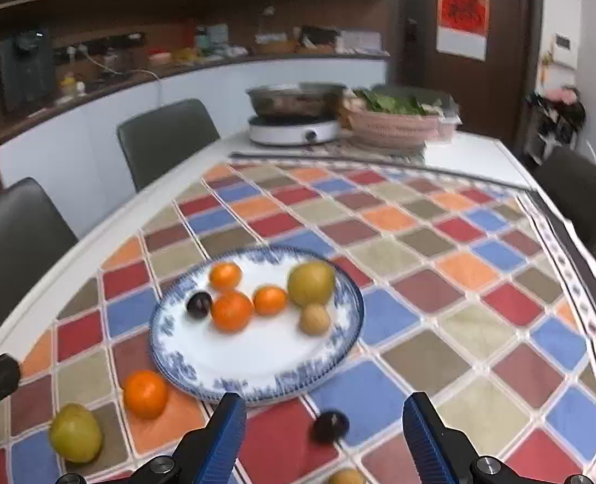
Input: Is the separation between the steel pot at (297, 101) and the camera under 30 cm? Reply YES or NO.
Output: NO
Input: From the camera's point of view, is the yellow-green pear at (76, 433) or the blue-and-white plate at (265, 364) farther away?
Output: blue-and-white plate
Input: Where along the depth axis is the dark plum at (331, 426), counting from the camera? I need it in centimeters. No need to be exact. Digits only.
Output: 21
